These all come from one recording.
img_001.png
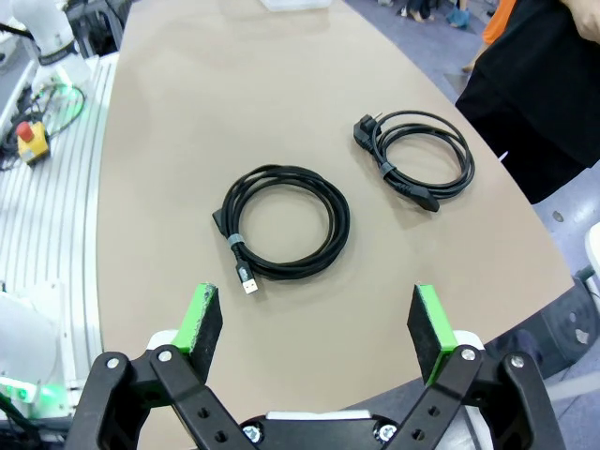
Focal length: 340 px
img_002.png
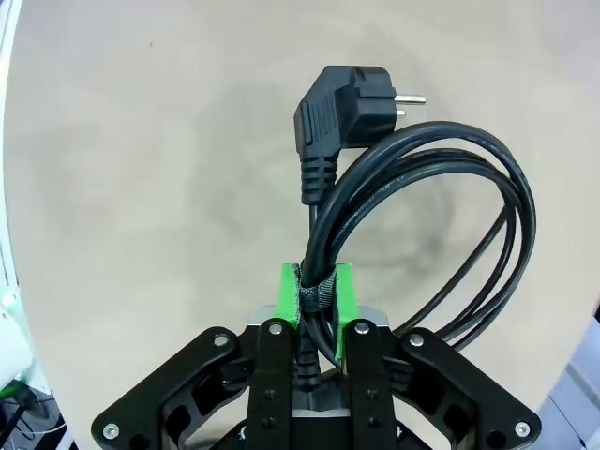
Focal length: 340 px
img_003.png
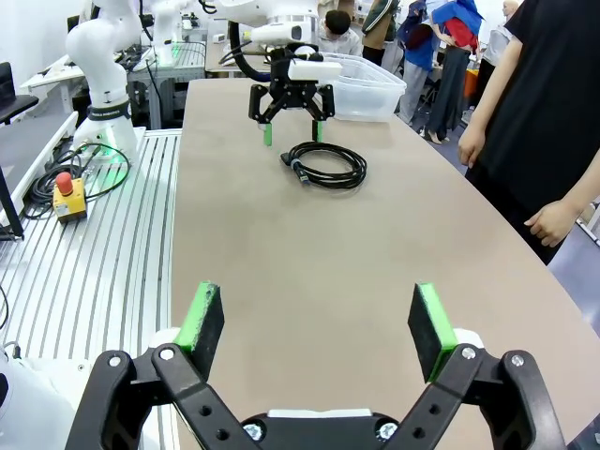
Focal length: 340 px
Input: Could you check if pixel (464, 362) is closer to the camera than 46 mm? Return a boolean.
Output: false
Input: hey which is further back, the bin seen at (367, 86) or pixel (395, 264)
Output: bin seen at (367, 86)
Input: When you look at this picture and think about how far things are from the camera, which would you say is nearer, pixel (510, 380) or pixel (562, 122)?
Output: pixel (510, 380)
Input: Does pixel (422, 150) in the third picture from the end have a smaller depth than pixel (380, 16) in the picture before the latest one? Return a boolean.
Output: false
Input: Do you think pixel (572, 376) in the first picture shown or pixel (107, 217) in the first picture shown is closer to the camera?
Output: pixel (107, 217) in the first picture shown
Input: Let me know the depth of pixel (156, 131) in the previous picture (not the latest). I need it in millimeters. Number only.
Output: 203
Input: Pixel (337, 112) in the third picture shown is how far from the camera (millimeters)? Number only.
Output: 820
